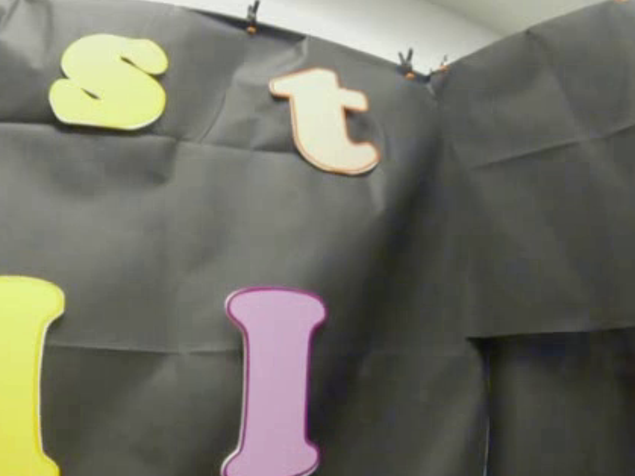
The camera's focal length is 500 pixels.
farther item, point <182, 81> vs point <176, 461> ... point <182, 81>
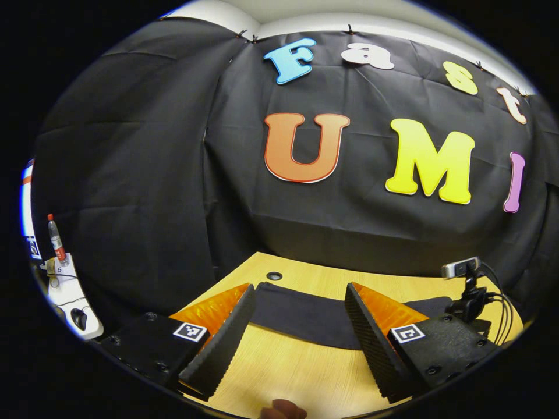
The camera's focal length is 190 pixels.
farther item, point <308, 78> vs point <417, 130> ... point <308, 78>
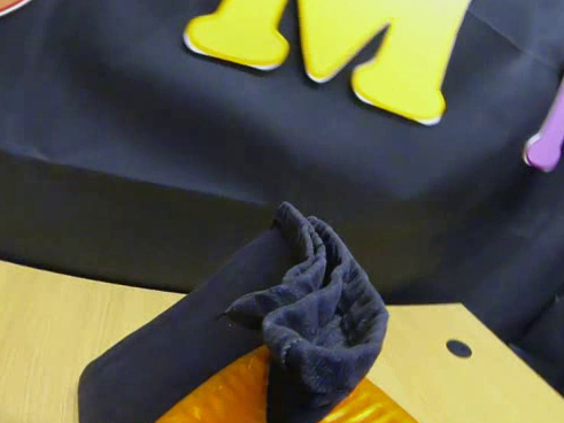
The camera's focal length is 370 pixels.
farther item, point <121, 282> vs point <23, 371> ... point <121, 282>
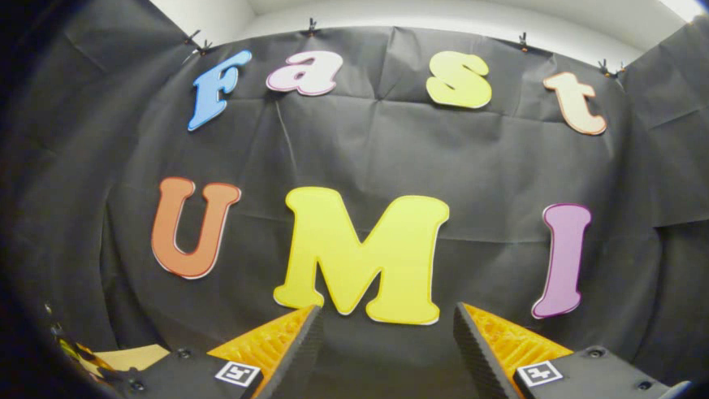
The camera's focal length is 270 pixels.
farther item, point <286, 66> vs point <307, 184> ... point <286, 66>
